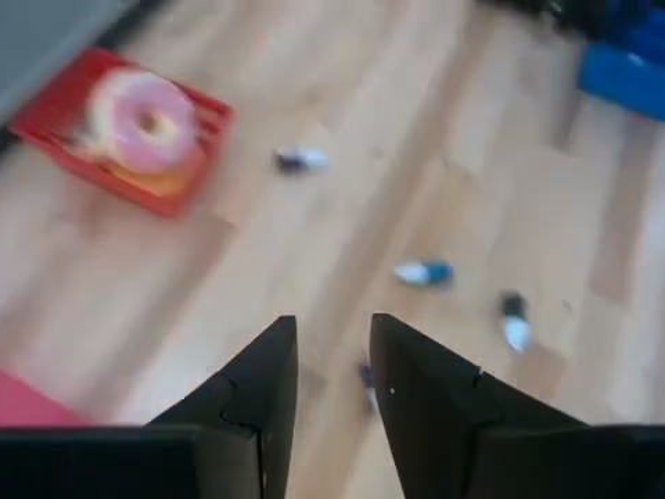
In this photo, of the spot at 151,287 and the spot at 187,451, the one closer to the camera is the spot at 187,451.
In this photo, of the spot at 68,246 and the spot at 234,144, the one closer to the camera is the spot at 68,246.
The distance between the lens and the spot at 474,347 is 39.7 centimetres.
The camera sees the spot at 76,304 at a depth of 35.2 centimetres.
